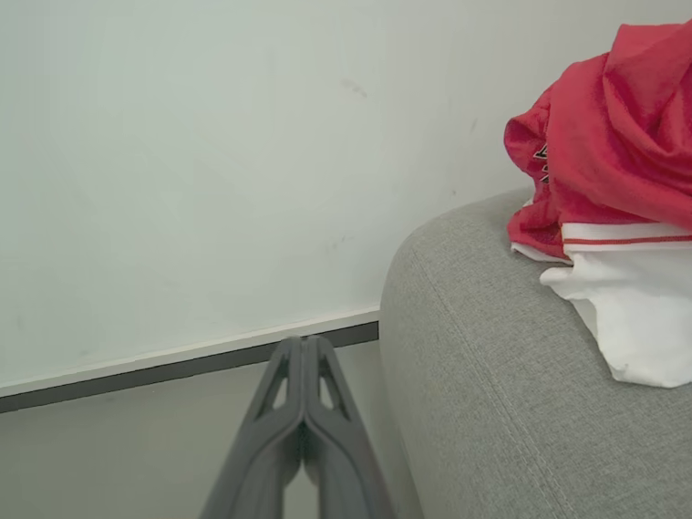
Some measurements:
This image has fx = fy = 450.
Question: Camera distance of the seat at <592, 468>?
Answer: 209 millimeters.

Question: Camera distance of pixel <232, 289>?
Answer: 747 millimeters.

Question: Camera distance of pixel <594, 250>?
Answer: 285 millimeters.

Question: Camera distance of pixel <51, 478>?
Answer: 646 millimeters.

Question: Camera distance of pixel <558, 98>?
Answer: 320 millimeters.

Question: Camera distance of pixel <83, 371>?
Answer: 776 millimeters.

